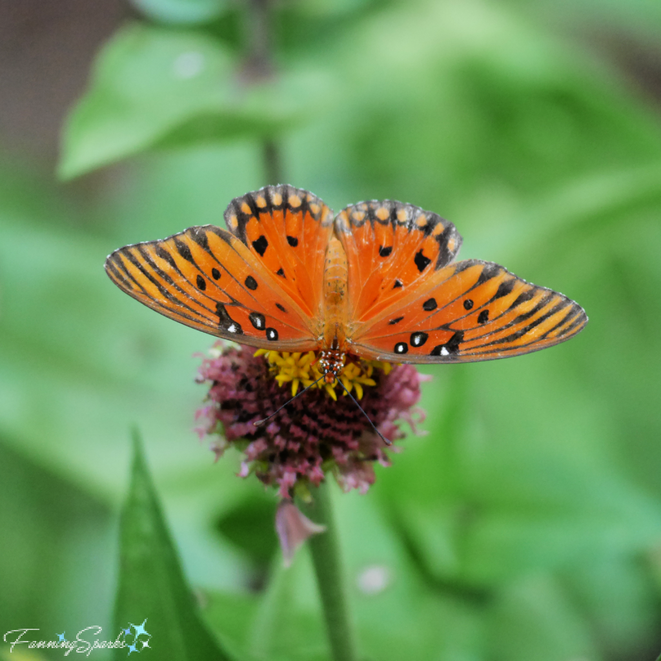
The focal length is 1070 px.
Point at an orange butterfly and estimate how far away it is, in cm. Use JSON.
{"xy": [343, 284], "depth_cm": 17.7}
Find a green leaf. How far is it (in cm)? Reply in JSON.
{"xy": [171, 99], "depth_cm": 22.4}
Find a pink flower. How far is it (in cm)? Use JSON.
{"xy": [305, 421], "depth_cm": 16.0}
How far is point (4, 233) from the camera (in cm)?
27.8
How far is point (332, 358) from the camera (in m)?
0.16
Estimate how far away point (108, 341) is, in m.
0.26
